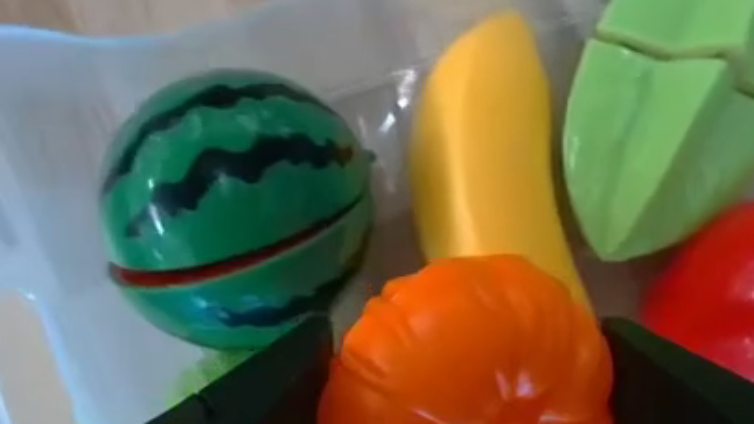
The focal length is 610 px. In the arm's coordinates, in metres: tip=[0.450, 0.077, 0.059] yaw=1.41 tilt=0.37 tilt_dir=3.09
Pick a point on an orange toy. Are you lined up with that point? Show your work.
Orange toy: pixel (467, 406)
Where the gripper would land: (478, 349)
Offset right in the picture: about -0.003 m
Offset up in the picture: about -0.006 m
Picture right, in the arm's axes = (cos(yaw), sin(yaw)) = (cos(1.41), sin(1.41)) = (0.160, 0.987)
Picture up, in the arm's axes = (-sin(yaw), cos(yaw)) = (-0.987, 0.160)
Move = offset right * picture right + offset up * picture up = -0.003 * (0.160, 0.987) + (-0.006) * (-0.987, 0.160) = (0.005, -0.004) m
New position = tip + move = (0.450, 0.077) + (0.005, -0.004) = (0.455, 0.073) m
Length of the move = sqrt(0.005^2 + (-0.004)^2) = 0.006 m
Lined up (within 0.02 m)? 0.006 < 0.02, so yes
